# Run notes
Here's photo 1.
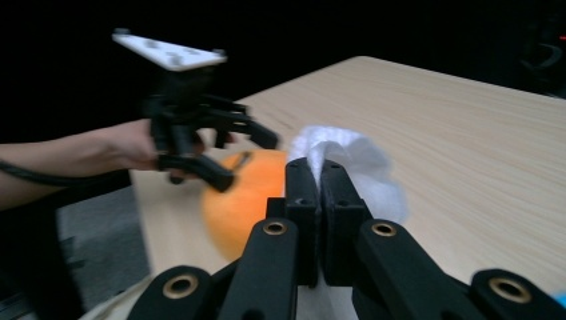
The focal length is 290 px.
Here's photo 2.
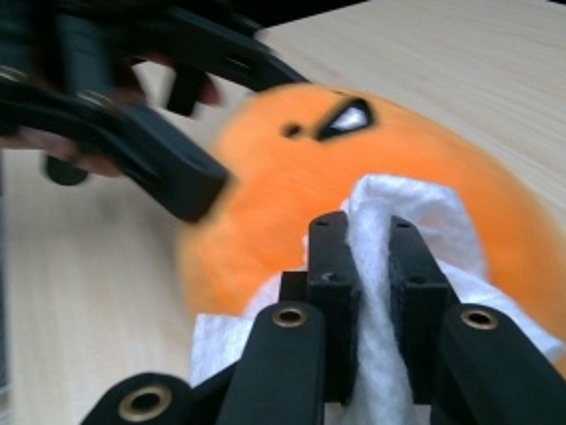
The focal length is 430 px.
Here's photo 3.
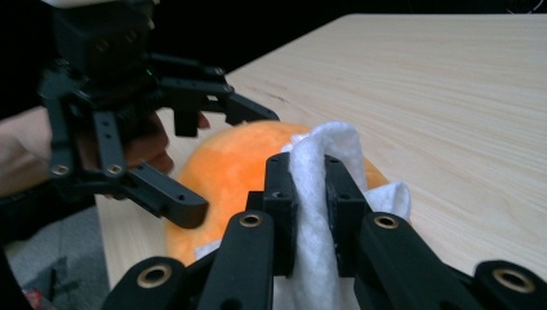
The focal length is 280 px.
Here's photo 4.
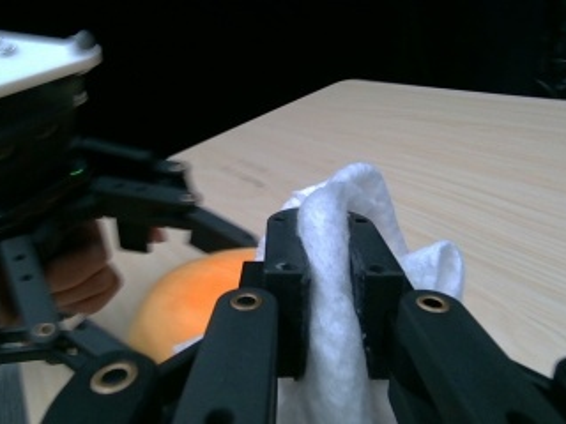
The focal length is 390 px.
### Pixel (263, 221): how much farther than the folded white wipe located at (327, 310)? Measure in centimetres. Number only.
28.6

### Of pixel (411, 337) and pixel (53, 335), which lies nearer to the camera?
pixel (411, 337)

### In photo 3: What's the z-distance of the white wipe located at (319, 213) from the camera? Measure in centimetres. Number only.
8.2

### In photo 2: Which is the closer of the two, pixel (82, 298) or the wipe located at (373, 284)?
wipe located at (373, 284)

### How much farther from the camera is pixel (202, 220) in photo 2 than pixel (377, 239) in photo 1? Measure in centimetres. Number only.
5.2

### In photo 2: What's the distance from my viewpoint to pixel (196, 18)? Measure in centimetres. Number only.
19.3

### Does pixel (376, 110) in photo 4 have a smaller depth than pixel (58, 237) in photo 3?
Yep.

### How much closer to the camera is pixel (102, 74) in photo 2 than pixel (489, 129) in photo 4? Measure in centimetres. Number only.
28.6

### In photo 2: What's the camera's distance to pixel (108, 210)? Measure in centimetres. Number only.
28.9

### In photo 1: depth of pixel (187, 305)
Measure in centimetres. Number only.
5.1

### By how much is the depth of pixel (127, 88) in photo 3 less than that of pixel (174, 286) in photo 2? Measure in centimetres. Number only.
6.1

